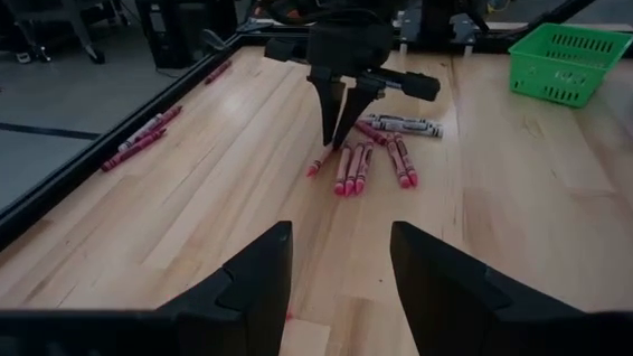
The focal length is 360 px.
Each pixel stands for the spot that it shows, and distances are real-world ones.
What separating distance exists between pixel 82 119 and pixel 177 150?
235.0 cm

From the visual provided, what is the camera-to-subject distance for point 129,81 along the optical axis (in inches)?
108.89

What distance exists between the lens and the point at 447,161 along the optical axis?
14.83 inches

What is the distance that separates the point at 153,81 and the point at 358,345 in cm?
293.3

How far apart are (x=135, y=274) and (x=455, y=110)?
401mm

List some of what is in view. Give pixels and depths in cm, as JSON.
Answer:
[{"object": "silver-grey crayon", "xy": [404, 125], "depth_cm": 42.5}]

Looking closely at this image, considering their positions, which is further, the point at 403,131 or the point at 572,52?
the point at 572,52

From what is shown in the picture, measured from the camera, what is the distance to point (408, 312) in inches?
3.65

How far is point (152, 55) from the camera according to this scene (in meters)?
2.926

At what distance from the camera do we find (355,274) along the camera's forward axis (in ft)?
0.893

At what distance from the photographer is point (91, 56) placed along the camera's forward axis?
3.148 m

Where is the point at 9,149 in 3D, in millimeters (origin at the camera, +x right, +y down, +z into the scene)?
(-1777, -164, 2065)

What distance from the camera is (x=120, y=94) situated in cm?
258.6

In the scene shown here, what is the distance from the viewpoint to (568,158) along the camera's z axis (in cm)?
37.1

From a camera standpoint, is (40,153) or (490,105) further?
(40,153)

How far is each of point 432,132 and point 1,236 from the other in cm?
43.0

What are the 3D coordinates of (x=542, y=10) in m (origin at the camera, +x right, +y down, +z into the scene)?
(2.040, -1.507, 3.234)

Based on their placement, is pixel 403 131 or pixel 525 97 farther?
pixel 525 97
